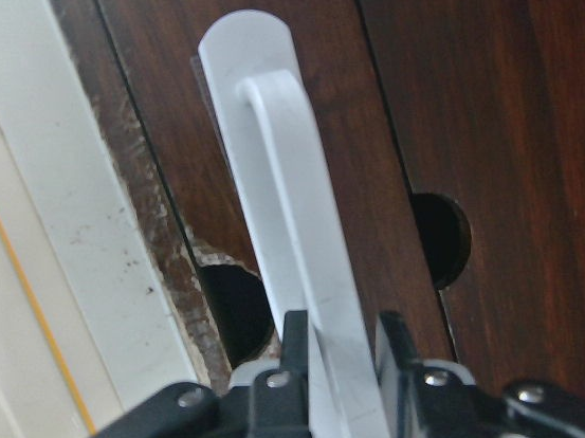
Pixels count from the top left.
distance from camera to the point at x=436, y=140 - 17.8 cm
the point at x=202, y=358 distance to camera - 17.4 cm
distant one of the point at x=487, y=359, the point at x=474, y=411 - The point at x=487, y=359
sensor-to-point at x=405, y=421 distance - 11.1 cm
